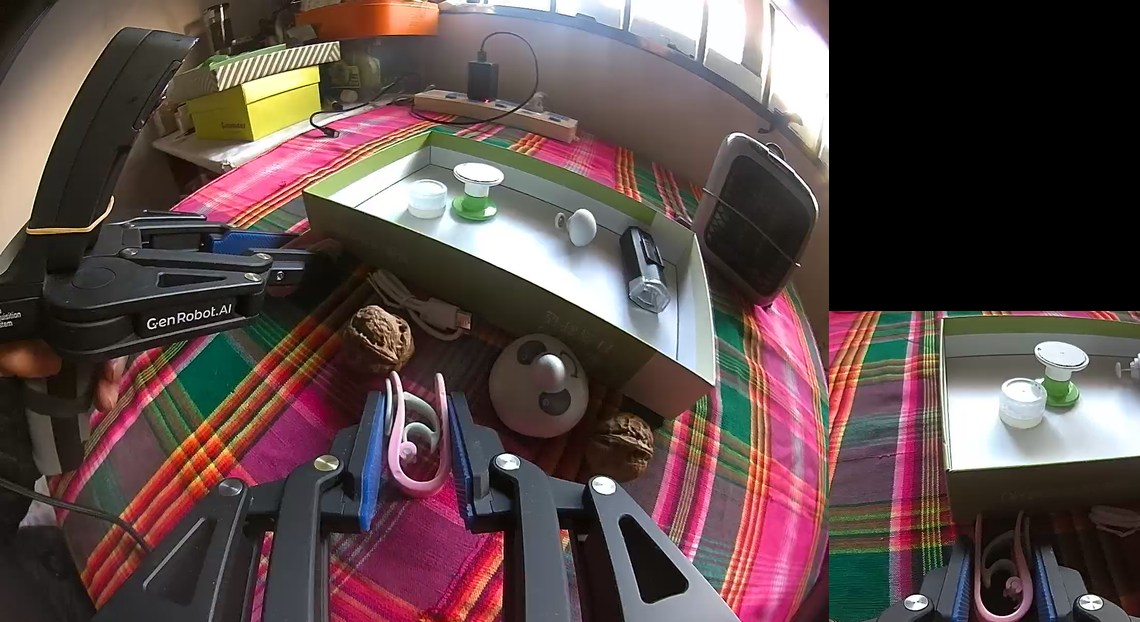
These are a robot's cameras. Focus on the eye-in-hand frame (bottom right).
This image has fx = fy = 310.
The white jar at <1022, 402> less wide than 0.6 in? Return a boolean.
False
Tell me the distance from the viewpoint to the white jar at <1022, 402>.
6.5 in
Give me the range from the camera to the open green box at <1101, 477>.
4.9 in
